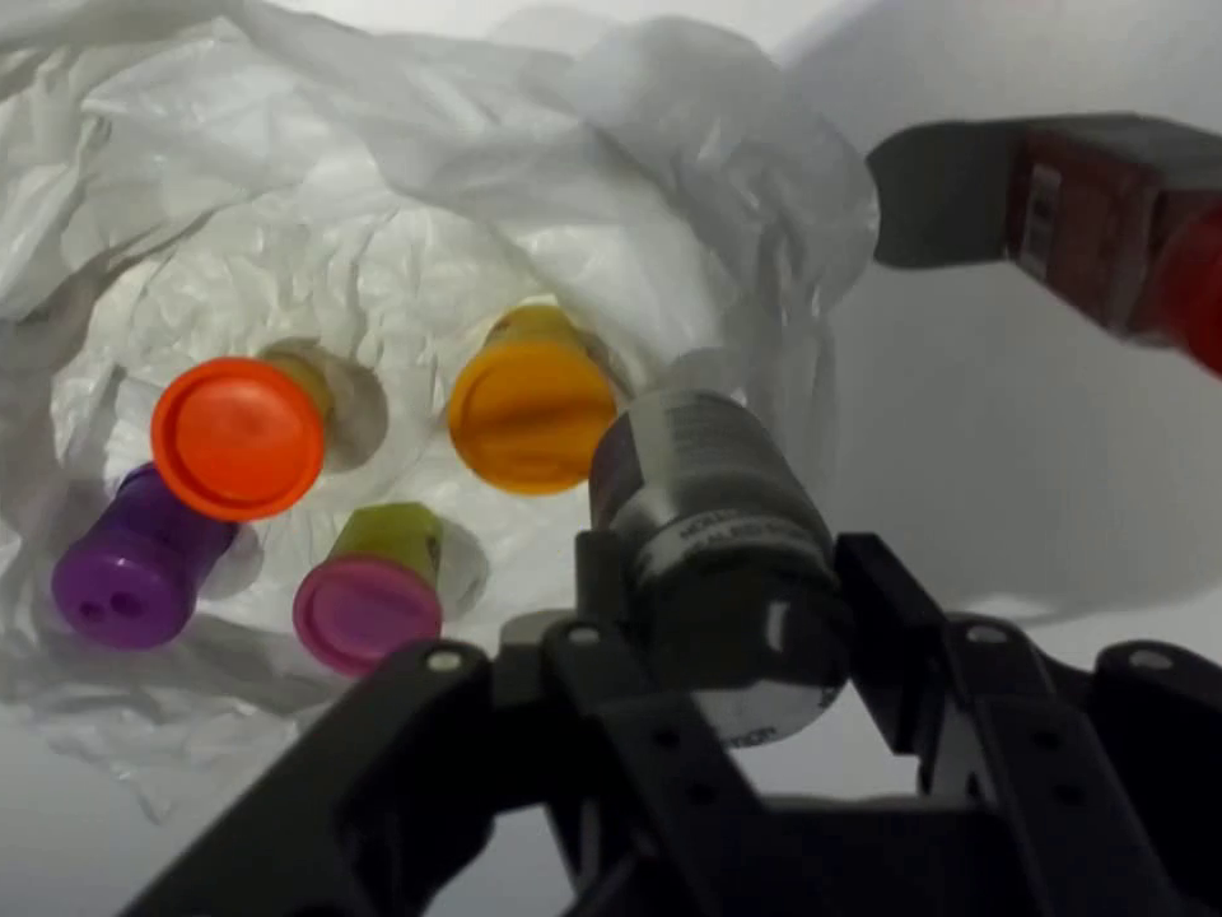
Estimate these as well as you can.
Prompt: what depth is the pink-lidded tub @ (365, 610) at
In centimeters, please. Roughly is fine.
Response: The camera is 32 cm from the pink-lidded tub @ (365, 610).

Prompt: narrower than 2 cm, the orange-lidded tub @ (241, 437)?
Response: no

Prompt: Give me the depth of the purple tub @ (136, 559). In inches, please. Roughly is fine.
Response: The purple tub @ (136, 559) sits about 12 in away.

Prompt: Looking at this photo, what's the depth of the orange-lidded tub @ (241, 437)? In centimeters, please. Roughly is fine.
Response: Around 28 cm.

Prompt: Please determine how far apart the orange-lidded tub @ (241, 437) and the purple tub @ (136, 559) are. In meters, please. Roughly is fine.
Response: About 0.06 m apart.

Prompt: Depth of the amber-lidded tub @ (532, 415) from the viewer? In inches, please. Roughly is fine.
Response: It's about 11 in away.

